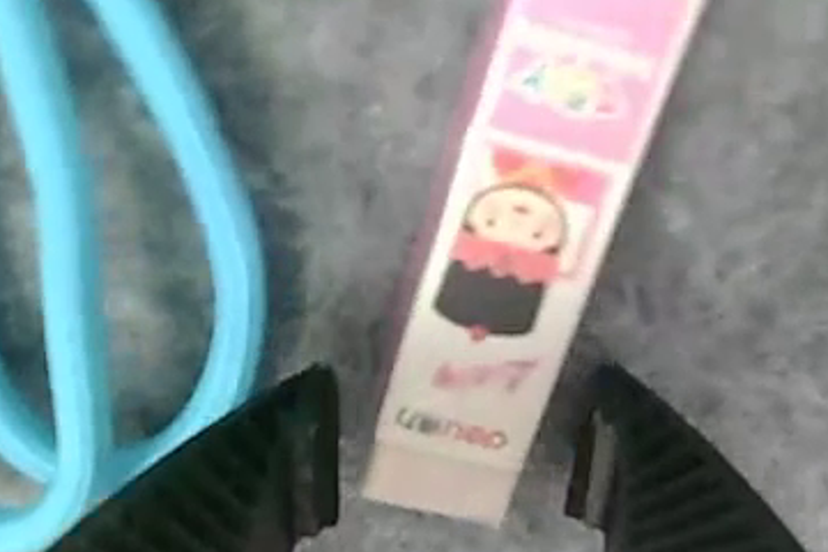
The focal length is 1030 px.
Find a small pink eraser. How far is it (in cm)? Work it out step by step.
Pixel: (585, 44)
Edge pixels: (436, 201), (602, 256)
Size in the image = √((602 − 436)² + (256 − 201)²) = 175 px
Actual size ≈ 2.2 cm
Distance = focal length × actual size / size in the image = 1030 × 2.2 / 175 = 12.9 cm
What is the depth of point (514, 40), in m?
0.120
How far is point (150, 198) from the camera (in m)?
0.141
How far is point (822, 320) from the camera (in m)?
0.145
